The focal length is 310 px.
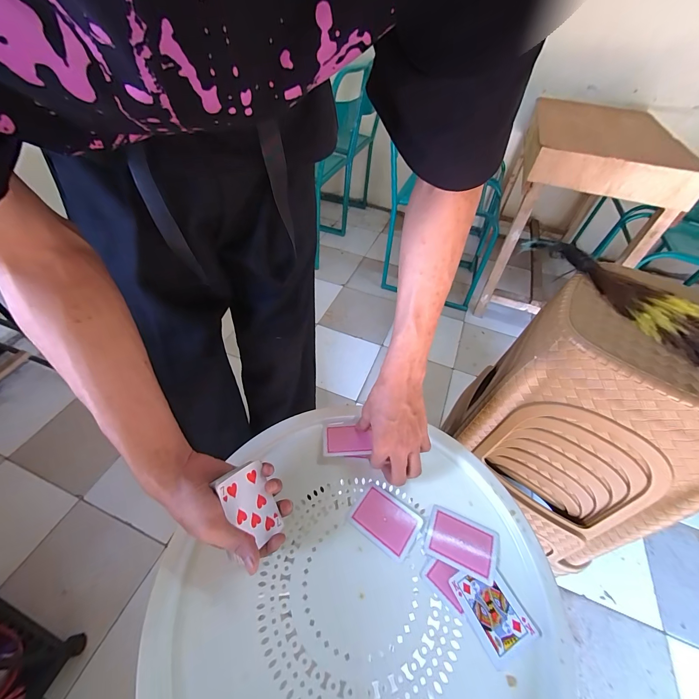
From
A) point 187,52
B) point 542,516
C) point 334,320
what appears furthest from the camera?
point 334,320

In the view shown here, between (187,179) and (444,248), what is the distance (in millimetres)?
311

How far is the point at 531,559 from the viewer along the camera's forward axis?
379mm

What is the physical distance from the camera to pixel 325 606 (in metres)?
0.353

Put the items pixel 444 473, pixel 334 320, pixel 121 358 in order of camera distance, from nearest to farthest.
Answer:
pixel 121 358, pixel 444 473, pixel 334 320

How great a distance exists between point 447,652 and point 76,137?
0.585 metres

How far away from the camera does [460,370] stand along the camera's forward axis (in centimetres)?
124.5

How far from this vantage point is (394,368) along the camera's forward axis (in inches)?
15.27

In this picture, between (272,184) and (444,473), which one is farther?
(444,473)

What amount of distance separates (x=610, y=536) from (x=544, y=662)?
294mm

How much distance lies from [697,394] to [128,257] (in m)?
0.684

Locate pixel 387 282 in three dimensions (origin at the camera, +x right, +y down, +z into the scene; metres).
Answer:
(0.191, -0.336, 1.558)

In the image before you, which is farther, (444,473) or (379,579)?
(444,473)

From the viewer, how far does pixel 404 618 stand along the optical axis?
1.148 ft

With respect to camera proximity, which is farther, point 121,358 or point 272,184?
point 272,184

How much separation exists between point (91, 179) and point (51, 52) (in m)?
0.253

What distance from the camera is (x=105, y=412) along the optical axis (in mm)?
293

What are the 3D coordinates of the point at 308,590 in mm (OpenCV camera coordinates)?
(-48, 281, 362)

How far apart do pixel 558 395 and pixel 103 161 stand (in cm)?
63.2

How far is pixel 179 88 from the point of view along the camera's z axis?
0.554 ft

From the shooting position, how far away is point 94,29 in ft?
0.451

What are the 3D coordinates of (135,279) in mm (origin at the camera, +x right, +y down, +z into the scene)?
(-273, -89, 396)

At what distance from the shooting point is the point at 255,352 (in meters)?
0.613
